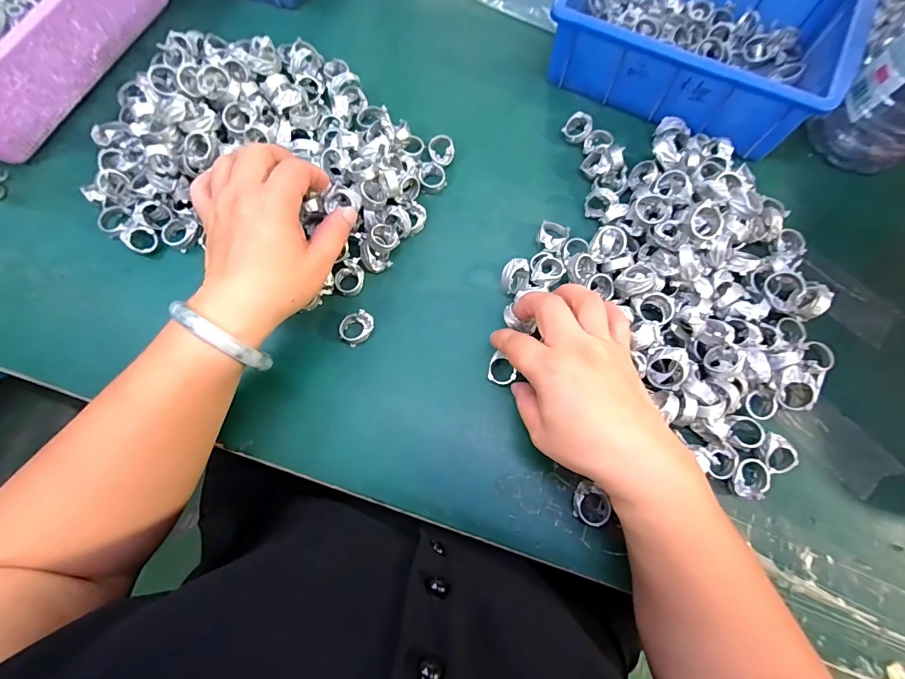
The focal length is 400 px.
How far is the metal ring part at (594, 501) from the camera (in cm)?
28.3
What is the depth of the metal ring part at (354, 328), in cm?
31.9
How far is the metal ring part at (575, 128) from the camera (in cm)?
37.6
